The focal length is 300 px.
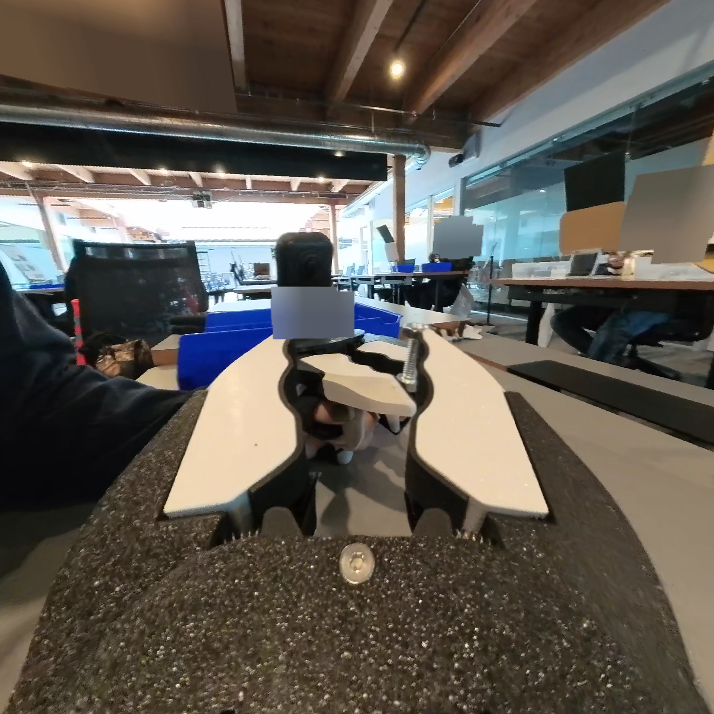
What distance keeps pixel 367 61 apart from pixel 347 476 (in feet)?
16.667

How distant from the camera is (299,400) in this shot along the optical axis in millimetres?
193

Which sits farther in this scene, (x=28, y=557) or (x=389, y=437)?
(x=389, y=437)

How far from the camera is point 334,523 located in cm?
20.3

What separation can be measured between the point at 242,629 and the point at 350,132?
5518 mm

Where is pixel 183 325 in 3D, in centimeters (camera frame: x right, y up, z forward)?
(-43.7, 8.0, 75.4)

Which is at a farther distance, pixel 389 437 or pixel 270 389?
pixel 389 437

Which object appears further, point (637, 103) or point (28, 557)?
point (637, 103)

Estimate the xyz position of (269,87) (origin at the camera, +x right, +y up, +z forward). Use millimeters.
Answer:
(-1161, 3551, 3954)

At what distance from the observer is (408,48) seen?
3565mm

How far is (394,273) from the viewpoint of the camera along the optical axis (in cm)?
366.7

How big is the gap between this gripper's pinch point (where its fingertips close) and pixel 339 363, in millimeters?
46

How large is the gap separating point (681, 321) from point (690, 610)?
2.381 m

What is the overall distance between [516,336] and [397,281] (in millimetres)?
1584

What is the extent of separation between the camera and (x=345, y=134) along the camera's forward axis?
4.401 meters

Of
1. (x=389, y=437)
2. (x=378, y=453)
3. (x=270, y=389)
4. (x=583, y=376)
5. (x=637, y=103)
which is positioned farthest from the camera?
(x=637, y=103)

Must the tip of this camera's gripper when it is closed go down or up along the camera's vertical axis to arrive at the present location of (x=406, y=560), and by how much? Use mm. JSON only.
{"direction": "down", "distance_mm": 44}

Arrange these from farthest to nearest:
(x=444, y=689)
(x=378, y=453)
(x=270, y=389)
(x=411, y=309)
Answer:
(x=411, y=309)
(x=378, y=453)
(x=270, y=389)
(x=444, y=689)

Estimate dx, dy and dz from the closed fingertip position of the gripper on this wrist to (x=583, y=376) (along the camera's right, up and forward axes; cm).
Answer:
(33.9, -4.0, 30.5)

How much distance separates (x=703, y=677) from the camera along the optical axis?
0.122 meters

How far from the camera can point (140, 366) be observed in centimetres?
100.8

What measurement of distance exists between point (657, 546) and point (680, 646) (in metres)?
0.203

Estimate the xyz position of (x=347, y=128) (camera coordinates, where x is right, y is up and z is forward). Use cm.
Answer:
(-14.4, 333.1, 436.6)

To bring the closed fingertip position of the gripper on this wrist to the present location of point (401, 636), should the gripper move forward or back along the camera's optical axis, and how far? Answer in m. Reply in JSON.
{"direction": "back", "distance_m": 0.102}

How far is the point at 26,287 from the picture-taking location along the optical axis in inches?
131.29

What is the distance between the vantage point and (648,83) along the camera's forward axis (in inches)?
113.82

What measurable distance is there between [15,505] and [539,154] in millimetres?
5706
